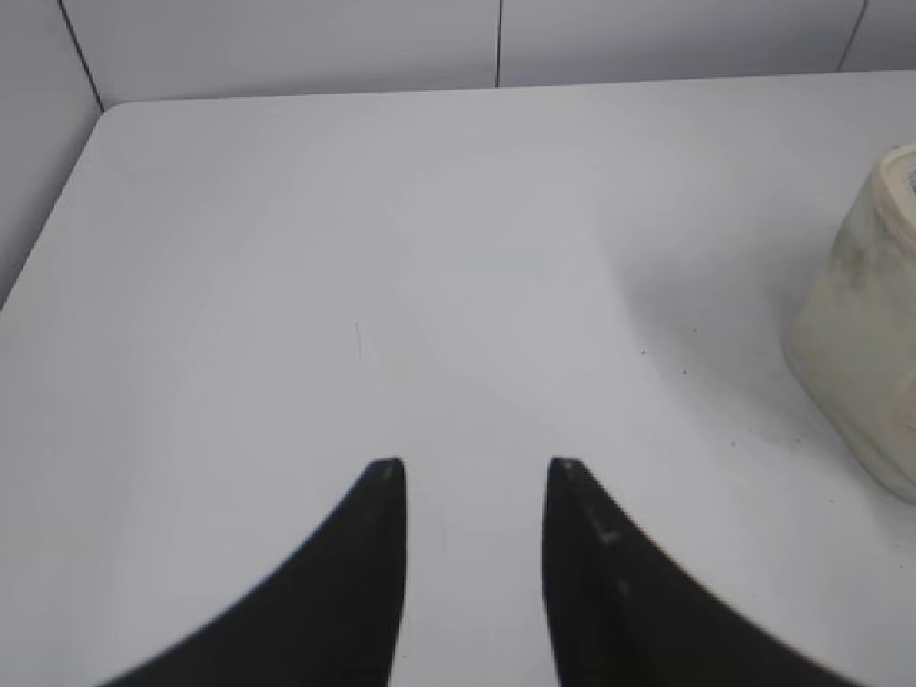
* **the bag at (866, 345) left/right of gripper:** right
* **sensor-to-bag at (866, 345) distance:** 37.5 cm
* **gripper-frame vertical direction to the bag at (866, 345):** down
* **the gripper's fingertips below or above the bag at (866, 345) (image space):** below
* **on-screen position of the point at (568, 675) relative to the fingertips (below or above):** below
